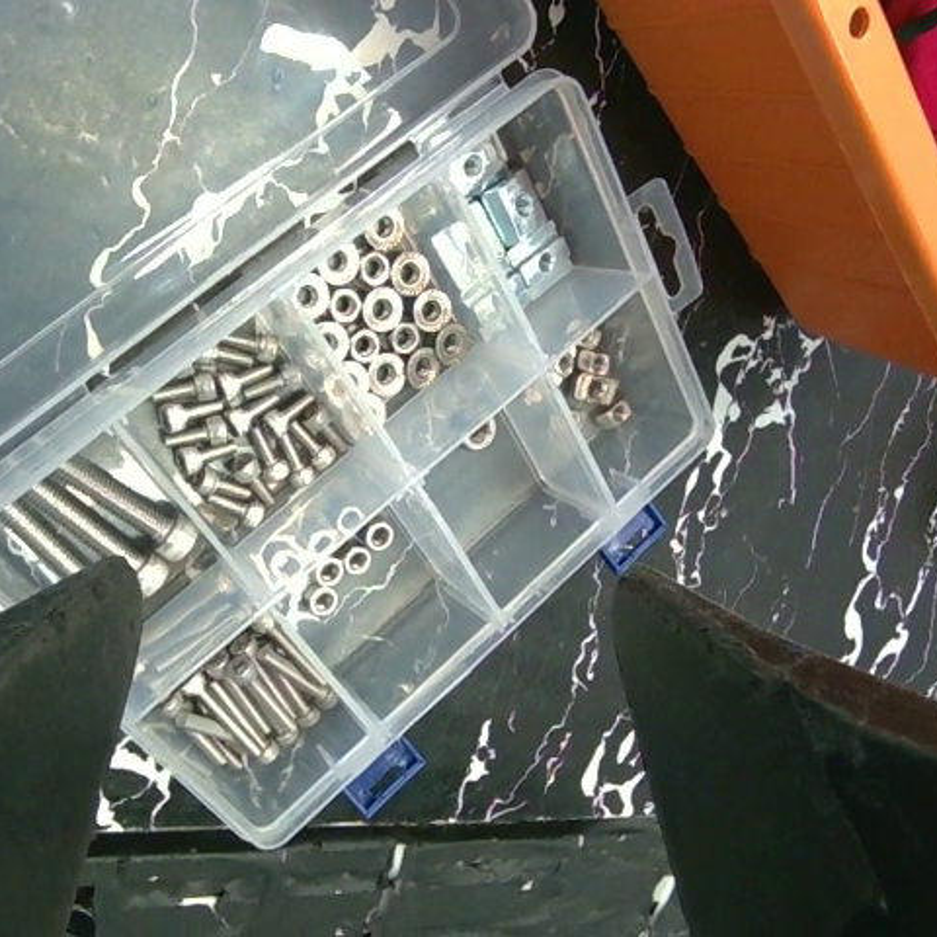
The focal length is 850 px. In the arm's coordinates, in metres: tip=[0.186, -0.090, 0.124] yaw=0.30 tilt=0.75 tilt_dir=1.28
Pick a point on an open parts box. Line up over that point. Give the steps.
Open parts box: pixel (356, 488)
Spot straight below the gripper: (206, 450)
Offset right in the picture ~ 0.044 m
Offset up in the picture ~ -0.016 m
Picture right, in the arm's axes = (cos(yaw), sin(yaw)) = (cos(0.30), sin(0.30)) = (0.955, 0.296)
Picture up, in the arm's axes = (-sin(yaw), cos(yaw)) = (-0.296, 0.955)
Move = offset right * picture right + offset up * picture up = 0.044 * (0.955, 0.296) + (-0.016) * (-0.296, 0.955) = (0.047, -0.002) m
New position = tip + move = (0.186, -0.090) + (0.047, -0.002) = (0.233, -0.092) m
Length of the move = sqrt(0.047**2 + (-0.002)**2) = 0.047 m
Lined up to begin with (within 0.02 m)? 0.047 >= 0.02, so no
